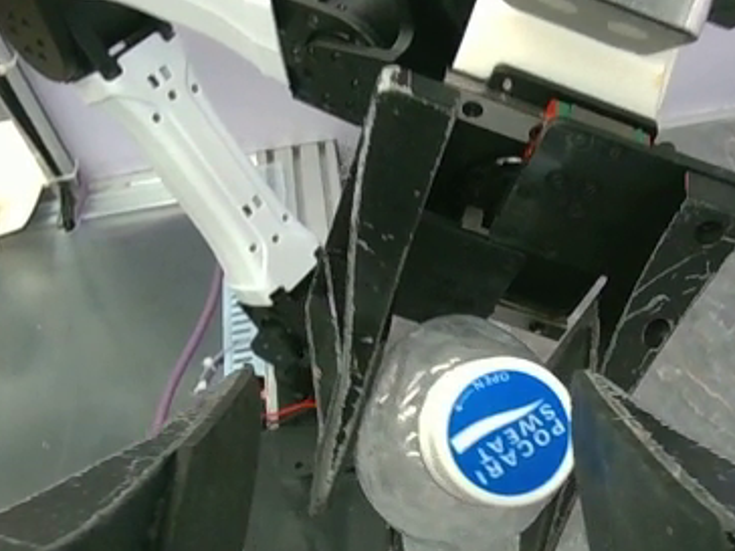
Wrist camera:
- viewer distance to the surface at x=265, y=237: 56.9cm
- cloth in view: no
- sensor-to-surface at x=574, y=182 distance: 21.8cm
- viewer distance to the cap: 15.4cm
